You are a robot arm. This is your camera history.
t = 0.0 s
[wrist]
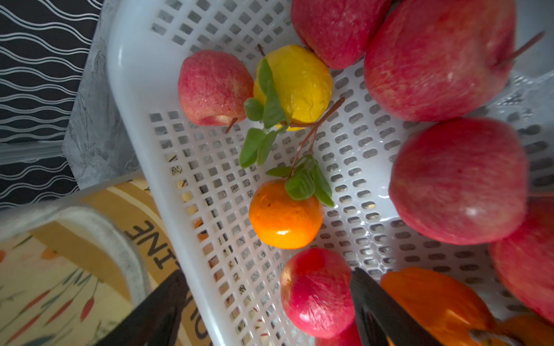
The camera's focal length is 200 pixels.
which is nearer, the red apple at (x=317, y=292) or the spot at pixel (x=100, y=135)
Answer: red apple at (x=317, y=292)
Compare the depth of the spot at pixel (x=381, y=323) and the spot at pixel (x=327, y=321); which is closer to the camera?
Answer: spot at pixel (x=381, y=323)
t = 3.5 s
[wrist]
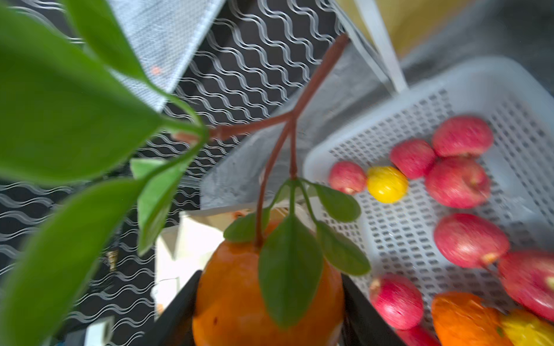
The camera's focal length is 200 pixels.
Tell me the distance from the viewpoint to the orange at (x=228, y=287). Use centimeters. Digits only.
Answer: 6.8
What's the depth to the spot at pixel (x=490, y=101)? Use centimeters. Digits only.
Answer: 23.9
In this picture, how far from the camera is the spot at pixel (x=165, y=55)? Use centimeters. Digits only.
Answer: 29.6
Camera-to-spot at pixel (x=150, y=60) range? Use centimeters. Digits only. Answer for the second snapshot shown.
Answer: 30.3
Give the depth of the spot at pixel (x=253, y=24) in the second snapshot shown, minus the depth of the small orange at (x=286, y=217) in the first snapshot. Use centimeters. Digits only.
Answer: 27.2
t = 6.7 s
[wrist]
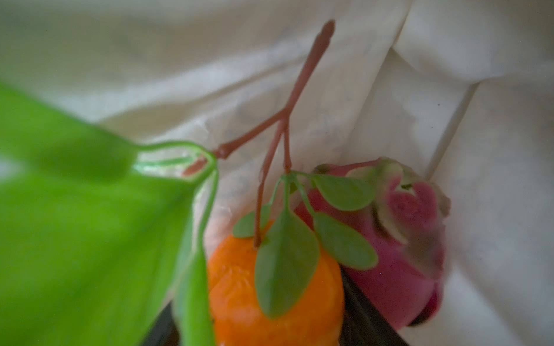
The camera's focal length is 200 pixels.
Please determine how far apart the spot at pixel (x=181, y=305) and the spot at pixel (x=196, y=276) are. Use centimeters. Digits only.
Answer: 1.0
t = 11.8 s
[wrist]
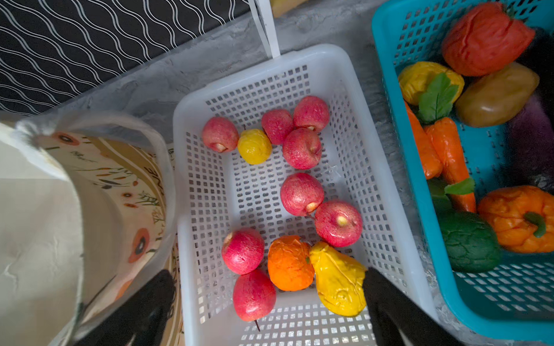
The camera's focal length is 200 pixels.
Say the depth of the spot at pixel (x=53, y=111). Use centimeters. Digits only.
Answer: 54.7
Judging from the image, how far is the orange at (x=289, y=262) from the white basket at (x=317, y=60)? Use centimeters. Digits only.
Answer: 25.5
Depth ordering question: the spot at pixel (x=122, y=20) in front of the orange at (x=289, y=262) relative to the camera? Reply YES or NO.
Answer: NO
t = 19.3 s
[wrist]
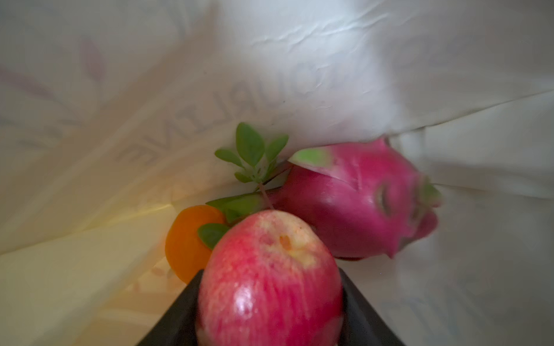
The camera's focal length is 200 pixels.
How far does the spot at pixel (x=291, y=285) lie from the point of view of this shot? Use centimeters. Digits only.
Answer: 7.0
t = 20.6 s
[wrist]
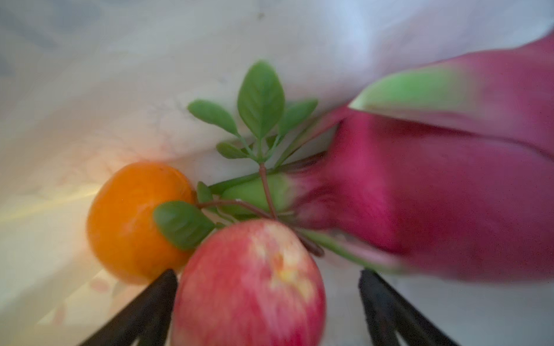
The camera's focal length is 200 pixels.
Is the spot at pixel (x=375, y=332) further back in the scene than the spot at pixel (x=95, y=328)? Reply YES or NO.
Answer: NO
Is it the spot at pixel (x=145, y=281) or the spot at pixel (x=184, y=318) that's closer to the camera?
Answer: spot at pixel (x=184, y=318)
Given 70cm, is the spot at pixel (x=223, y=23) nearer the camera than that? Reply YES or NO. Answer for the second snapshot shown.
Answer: YES
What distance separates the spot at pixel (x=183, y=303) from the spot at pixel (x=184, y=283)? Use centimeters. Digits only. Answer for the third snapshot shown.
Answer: 0.7
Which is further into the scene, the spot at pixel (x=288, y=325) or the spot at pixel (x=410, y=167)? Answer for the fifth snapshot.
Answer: spot at pixel (x=410, y=167)
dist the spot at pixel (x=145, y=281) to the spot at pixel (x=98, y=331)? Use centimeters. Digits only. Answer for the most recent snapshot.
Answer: 4.1
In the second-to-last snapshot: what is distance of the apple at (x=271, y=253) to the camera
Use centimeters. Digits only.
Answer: 7.6
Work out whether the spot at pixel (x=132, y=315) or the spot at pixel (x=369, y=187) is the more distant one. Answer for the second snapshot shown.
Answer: spot at pixel (x=132, y=315)
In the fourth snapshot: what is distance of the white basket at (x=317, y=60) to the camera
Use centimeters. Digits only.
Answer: 27.0
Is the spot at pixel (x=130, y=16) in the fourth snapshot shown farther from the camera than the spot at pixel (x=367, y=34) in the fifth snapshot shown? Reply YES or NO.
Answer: YES
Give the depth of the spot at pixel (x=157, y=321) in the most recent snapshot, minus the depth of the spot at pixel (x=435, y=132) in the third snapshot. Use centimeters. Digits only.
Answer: -5.5
